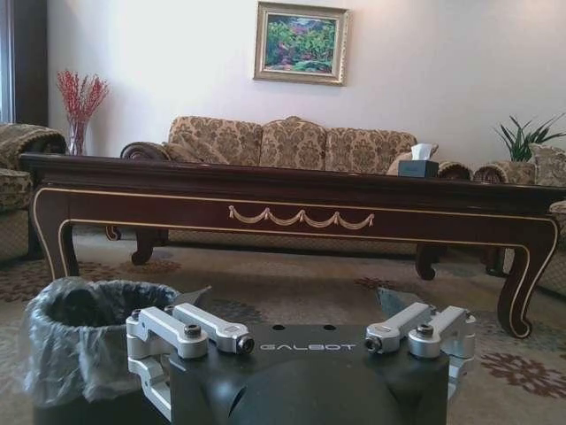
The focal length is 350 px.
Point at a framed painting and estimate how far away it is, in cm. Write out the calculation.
Position in the image: (302, 39)
Edges: (256, 40), (345, 47)
Size in pixels = sqrt((345 - 256)^2 + (47 - 40)^2) = 89 px
True size ≈ 78.0 cm
Distance from the camera = focal length * true size / size in pixels = 350 * 78.0 / 89 = 306.7 cm
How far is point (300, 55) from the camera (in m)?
3.026
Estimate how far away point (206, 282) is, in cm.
154.6
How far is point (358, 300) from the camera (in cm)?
143.3
